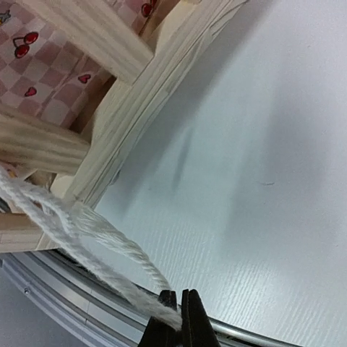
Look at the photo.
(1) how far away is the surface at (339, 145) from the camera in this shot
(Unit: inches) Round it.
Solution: 8 in, roughly.
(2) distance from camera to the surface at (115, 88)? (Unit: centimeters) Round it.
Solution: It's 15 cm away.
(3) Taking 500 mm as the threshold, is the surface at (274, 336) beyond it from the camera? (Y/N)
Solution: N
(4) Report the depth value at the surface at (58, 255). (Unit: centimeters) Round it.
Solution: 31 cm from the camera.
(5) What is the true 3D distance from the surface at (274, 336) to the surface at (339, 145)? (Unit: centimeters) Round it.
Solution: It comes to 20 cm.
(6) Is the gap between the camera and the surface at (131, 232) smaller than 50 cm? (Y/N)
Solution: Y
